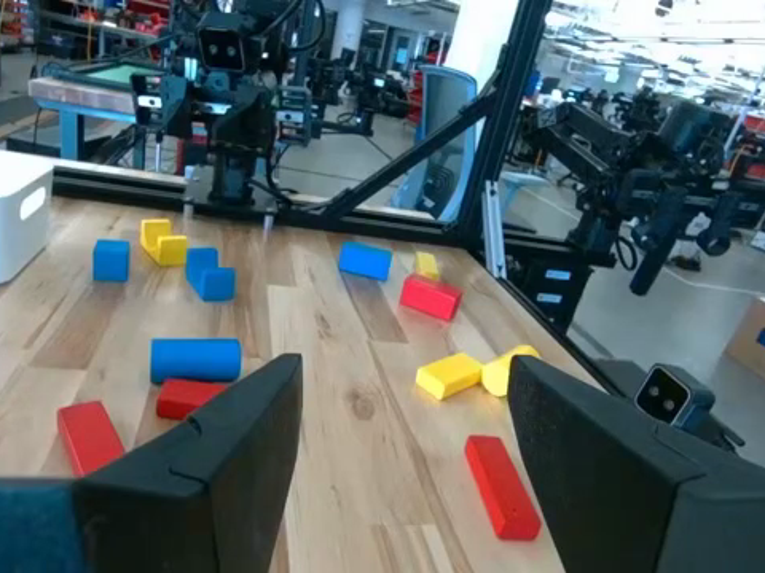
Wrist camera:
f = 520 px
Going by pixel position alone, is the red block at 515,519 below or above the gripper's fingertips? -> below
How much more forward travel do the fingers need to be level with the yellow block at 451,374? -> 290 mm
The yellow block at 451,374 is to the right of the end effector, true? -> yep
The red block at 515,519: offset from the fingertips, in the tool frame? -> 76 mm right, then 176 mm down, then 144 mm forward
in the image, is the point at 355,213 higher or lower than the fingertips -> higher
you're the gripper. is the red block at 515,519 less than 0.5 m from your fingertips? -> yep
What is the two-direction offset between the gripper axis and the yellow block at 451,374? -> 59 mm right, then 160 mm down
